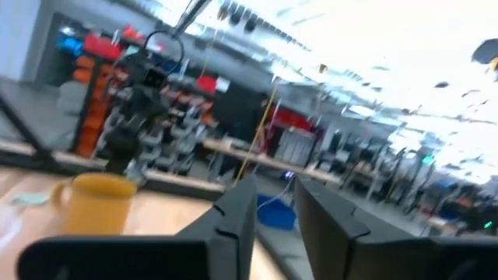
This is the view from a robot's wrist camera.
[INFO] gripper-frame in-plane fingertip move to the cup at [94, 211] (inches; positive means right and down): (-10.6, 7.8)
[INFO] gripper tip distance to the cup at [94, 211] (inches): 16.6
